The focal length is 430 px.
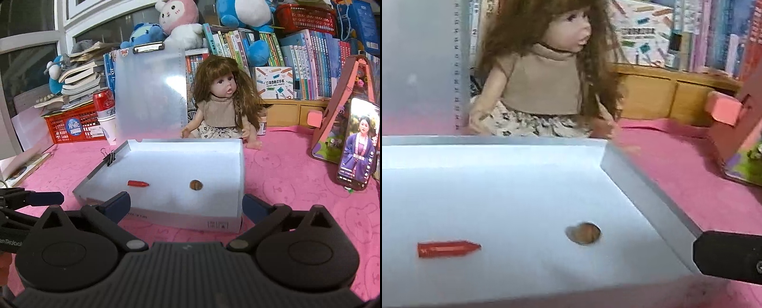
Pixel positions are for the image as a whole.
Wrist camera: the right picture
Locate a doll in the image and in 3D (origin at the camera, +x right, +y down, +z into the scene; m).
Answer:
[552,62], at (-0.021, -0.108, 0.499)

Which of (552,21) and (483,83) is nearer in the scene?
(552,21)

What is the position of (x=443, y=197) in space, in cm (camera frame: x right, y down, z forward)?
(-11.2, 3.7, 36.6)

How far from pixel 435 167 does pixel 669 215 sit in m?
0.227

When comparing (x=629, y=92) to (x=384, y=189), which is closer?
(x=384, y=189)

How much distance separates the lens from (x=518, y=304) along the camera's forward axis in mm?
232

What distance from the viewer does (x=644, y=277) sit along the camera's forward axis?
0.324 metres

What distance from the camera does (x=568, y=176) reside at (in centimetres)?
44.9

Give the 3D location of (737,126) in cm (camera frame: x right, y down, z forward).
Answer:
(22.5, -4.2, 55.7)

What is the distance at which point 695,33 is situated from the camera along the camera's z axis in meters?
0.680

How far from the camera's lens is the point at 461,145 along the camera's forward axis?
42.2 cm

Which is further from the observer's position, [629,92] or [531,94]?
[629,92]

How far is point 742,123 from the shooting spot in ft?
1.797

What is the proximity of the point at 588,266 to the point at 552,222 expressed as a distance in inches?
2.33

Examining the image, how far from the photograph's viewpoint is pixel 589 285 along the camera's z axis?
0.303 metres

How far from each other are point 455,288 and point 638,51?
1.564 ft

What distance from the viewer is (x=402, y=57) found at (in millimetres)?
447

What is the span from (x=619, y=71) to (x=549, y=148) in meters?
0.224
